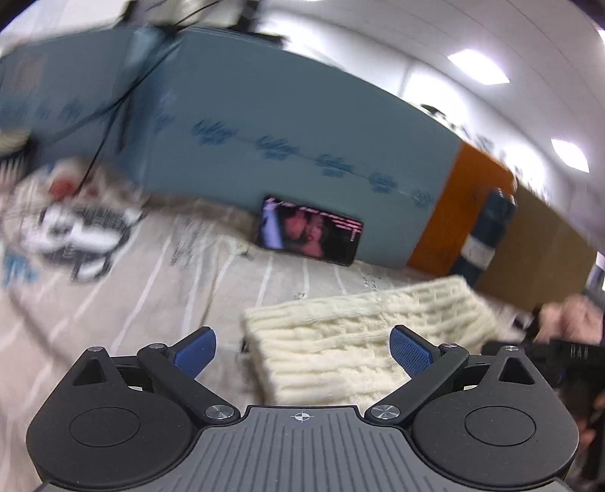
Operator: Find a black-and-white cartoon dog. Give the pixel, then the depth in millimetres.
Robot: (76, 235), 244 mm
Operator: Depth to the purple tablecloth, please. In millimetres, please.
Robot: purple tablecloth not visible
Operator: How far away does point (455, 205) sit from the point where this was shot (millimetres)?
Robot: 488
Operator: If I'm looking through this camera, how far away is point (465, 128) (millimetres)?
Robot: 3386
